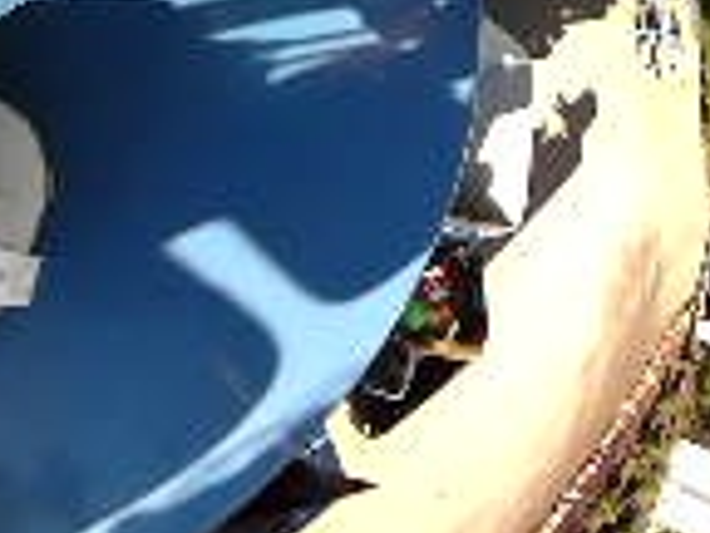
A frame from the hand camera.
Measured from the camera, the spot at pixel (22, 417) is 0.14 m away.
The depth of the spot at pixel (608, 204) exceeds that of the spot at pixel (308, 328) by 2.35 m.
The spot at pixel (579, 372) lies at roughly 2.79 m from the camera.
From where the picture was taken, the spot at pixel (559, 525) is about 3.58 m away.
